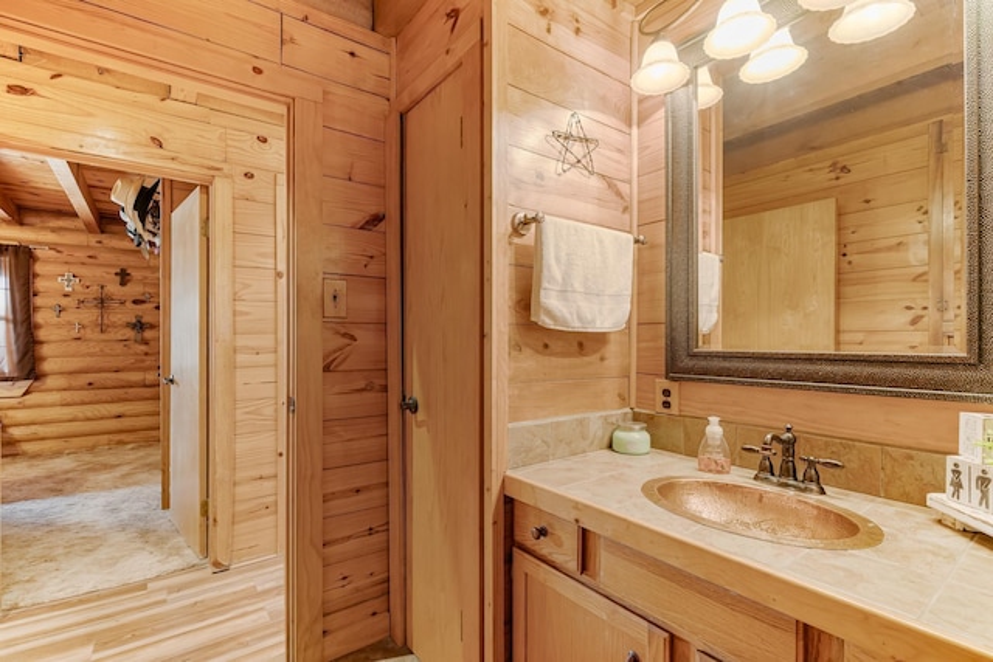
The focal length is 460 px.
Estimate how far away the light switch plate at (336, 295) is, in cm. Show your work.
Edge pixels: (334, 277), (334, 319)
True span ≈ 15.7 cm
Span in pixels = 319 − 277 = 42 px
Distance from the camera = focal length × true span ÷ span in pixels = 460 × 15.7 ÷ 42 = 172.0 cm
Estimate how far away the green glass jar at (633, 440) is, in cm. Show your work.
Edge pixels: (610, 439), (651, 439)
True span ≈ 13.1 cm
Span in pixels = 651 − 610 = 41 px
Distance from the camera = focal length × true span ÷ span in pixels = 460 × 13.1 ÷ 41 = 147.0 cm
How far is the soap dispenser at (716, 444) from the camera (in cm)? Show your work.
Edge pixels: (714, 415), (714, 473)
True span ≈ 16.2 cm
Span in pixels = 473 − 415 = 58 px
Distance from the camera = focal length × true span ÷ span in pixels = 460 × 16.2 ÷ 58 = 128.5 cm
